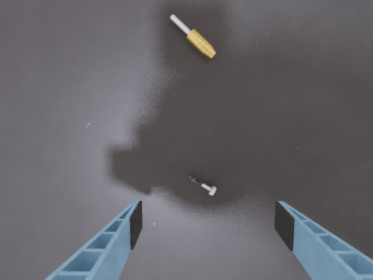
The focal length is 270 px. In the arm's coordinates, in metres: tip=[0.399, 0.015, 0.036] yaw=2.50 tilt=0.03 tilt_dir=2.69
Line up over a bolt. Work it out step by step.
Bolt: pixel (204, 185)
Spot straight below the gripper: (202, 190)
Offset right in the image ≈ 0.000 m
Offset up in the image ≈ 0.005 m
Image right, in the arm's axes = (cos(yaw), sin(yaw)) = (cos(2.50), sin(2.50)) = (-0.801, 0.598)
Image up, in the arm's axes = (-sin(yaw), cos(yaw)) = (-0.598, -0.801)
Move = offset right × image right + offset up × image up = 0.000 × (-0.801, 0.598) + 0.005 × (-0.598, -0.801) = (-0.003, -0.004) m
New position = tip + move = (0.399, 0.015) + (-0.003, -0.004) = (0.396, 0.011) m
Length of the move = √((-0.003)² + (-0.004)²) = 0.005 m
Already lined up (within 0.02 m)? 0.005 < 0.02, so yes
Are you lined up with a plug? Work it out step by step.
Plug: pixel (195, 38)
Spot straight below the gripper: (202, 190)
Offset right in the image ≈ -0.006 m
Offset up in the image ≈ 0.110 m
Image right, in the arm's axes = (cos(yaw), sin(yaw)) = (cos(2.50), sin(2.50)) = (-0.801, 0.598)
Image up, in the arm's axes = (-sin(yaw), cos(yaw)) = (-0.598, -0.801)
Move = offset right × image right + offset up × image up = -0.006 × (-0.801, 0.598) + 0.110 × (-0.598, -0.801) = (-0.061, -0.092) m
New position = tip + move = (0.399, 0.015) + (-0.061, -0.092) = (0.338, -0.077) m
Length of the move = √((-0.061)² + (-0.092)²) = 0.110 m
Lined up (within 0.02 m)? 0.110 ≥ 0.02, so no
